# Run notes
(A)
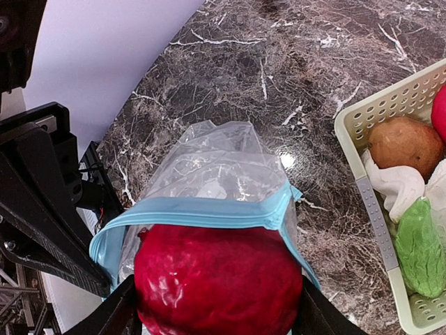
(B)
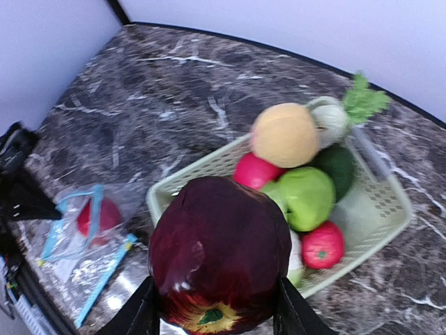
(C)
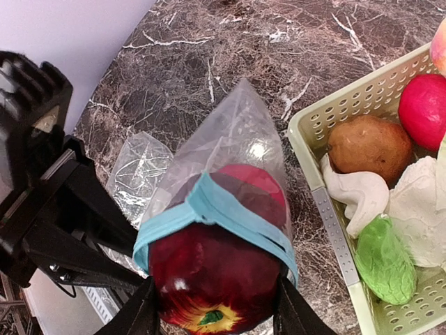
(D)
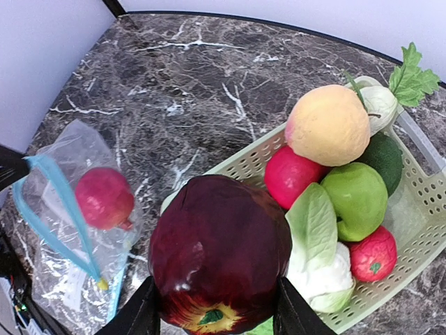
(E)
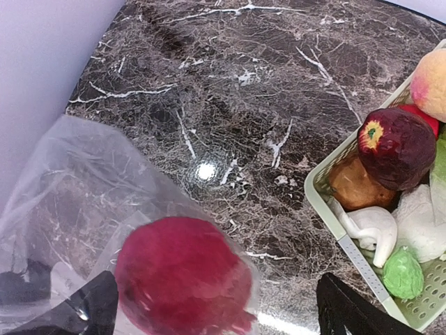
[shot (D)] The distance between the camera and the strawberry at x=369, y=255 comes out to 191mm.
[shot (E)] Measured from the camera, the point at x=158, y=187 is 345mm away.
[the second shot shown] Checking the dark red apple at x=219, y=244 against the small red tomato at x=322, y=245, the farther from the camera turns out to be the small red tomato.
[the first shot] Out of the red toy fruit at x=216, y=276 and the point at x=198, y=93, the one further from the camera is the point at x=198, y=93.
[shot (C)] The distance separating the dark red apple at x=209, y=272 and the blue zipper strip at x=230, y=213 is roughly 25mm.
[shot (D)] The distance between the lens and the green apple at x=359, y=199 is 181mm.
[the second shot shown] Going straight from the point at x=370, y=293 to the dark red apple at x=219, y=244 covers 332mm.
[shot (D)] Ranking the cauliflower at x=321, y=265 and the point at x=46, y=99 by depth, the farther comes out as the point at x=46, y=99.
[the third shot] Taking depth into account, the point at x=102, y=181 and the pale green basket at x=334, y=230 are 420mm apart.
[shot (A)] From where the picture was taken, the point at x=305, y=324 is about 69mm away.
